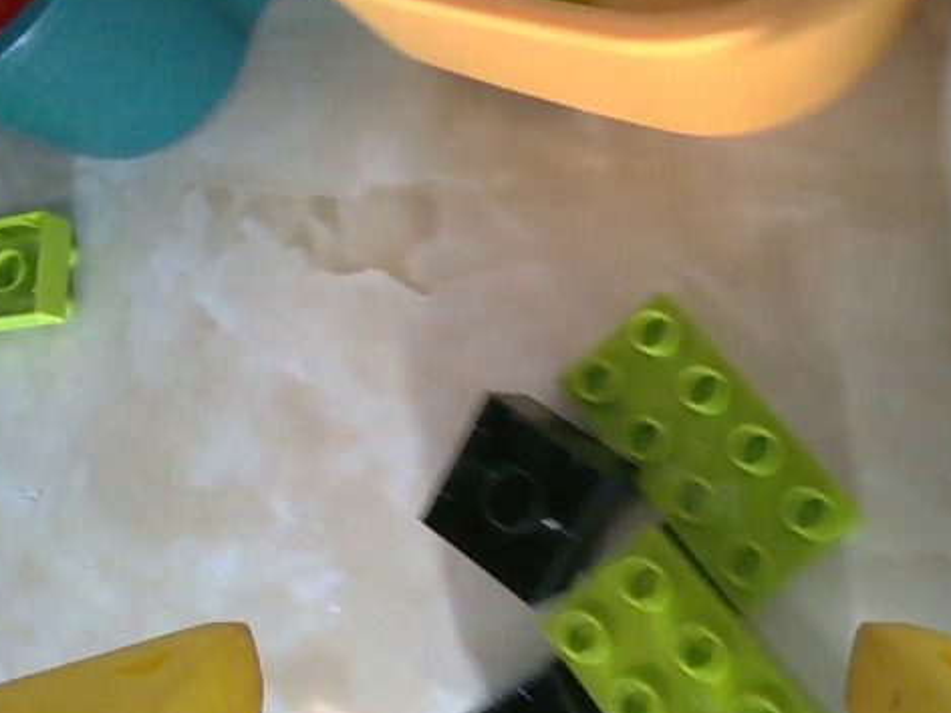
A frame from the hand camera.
**If I want the fingers aimed exactly at the teal tray @ (127, 53), how do I shift them without going forward (millimeters)?**
101 millimetres left and 58 millimetres up

**Project the fingertip-to-teal tray @ (127, 53) vector onto the approach axis: how long is it (millimeters)?**
approx. 132 millimetres

